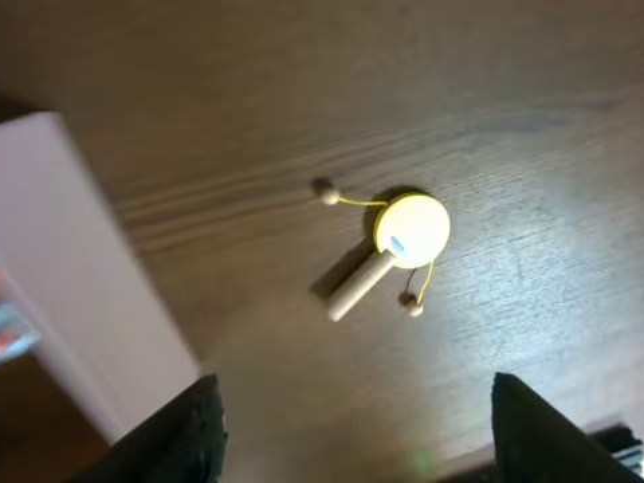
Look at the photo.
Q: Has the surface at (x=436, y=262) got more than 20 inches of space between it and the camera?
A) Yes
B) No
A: B) No
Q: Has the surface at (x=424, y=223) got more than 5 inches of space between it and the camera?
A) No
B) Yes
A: B) Yes
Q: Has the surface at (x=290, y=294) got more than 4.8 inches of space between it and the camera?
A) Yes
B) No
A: A) Yes
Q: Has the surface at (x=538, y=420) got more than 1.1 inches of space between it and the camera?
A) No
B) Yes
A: B) Yes
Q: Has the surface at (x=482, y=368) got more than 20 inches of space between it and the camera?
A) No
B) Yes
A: A) No
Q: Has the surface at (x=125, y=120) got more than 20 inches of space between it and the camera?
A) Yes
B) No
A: B) No
